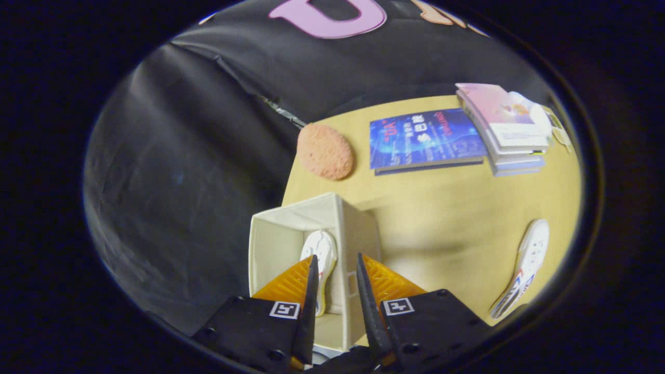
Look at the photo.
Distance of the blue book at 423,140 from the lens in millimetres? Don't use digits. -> three hundred thirty-four millimetres
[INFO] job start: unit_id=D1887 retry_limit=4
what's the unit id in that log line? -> The unit id is D1887.
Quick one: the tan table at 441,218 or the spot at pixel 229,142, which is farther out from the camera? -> the spot at pixel 229,142
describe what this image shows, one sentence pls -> A fisheye view of a gripper with orange and black fingers over a light wood table, with a white shoe in a cream fabric box, another white shoe on the right, some books and a pinkish-orange oval object.
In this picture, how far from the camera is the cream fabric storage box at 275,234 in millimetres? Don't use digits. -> three hundred thirty-four millimetres
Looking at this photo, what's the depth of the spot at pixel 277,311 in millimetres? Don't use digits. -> sixty millimetres
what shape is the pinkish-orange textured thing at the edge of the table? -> It's a rounded oval.
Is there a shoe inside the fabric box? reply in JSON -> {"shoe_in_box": true}
